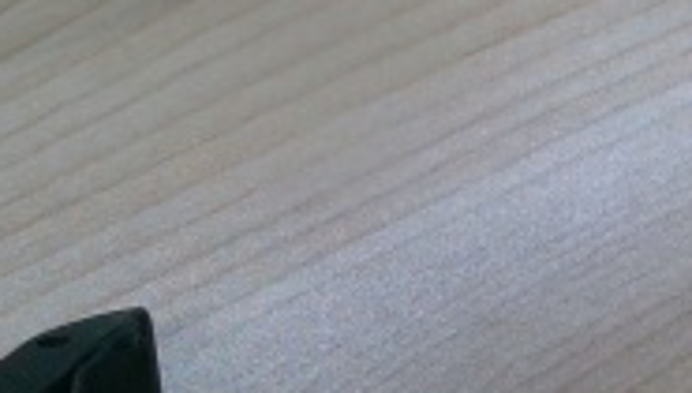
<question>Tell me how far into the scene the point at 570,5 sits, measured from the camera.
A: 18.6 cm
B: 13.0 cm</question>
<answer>B</answer>
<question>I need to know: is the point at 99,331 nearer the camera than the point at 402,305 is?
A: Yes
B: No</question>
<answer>A</answer>
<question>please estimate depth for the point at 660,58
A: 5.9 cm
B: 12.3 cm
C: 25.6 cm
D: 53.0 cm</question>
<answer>B</answer>
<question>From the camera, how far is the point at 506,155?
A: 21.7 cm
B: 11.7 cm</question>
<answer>B</answer>
